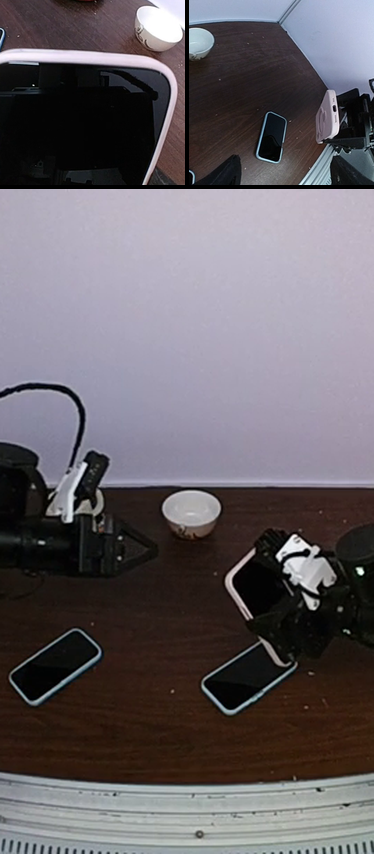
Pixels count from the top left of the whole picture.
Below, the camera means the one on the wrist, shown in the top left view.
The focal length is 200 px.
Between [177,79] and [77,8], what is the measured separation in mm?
296

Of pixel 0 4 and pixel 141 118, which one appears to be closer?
pixel 141 118

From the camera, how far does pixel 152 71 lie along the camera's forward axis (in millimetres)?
68

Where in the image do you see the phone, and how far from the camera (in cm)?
(78, 128), 7.3 cm

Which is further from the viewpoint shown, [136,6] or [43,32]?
[136,6]

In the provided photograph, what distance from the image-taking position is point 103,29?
0.441 m

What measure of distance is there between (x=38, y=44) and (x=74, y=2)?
17.5cm

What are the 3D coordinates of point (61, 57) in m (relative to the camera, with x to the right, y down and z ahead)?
(-0.010, -0.011, 0.061)

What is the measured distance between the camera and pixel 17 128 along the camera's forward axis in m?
0.068

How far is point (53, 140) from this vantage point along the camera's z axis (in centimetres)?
7.3

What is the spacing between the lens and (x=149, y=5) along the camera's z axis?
553mm

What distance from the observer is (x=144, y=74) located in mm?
68

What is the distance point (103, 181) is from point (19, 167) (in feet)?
0.121

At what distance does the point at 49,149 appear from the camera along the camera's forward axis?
7.4 centimetres

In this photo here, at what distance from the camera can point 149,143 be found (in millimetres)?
78

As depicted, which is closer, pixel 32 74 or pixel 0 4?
pixel 32 74

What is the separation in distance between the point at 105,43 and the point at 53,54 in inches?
14.65

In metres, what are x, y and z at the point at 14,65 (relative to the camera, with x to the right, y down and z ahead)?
(-0.025, -0.008, 0.060)
